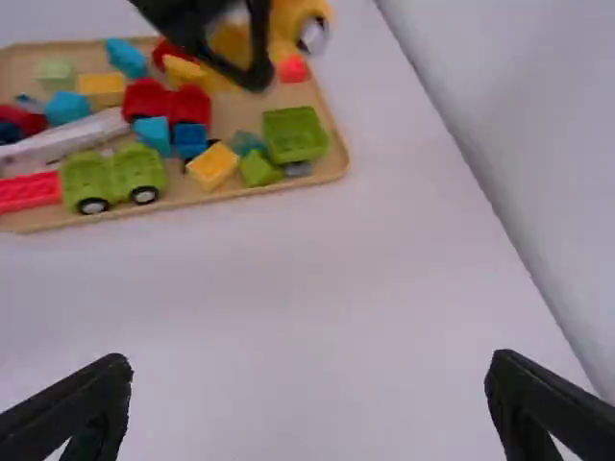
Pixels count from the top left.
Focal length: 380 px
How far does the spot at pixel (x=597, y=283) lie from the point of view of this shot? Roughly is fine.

39 cm

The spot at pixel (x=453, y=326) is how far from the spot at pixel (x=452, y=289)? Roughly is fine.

4 cm

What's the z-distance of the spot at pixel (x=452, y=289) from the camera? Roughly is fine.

41 cm

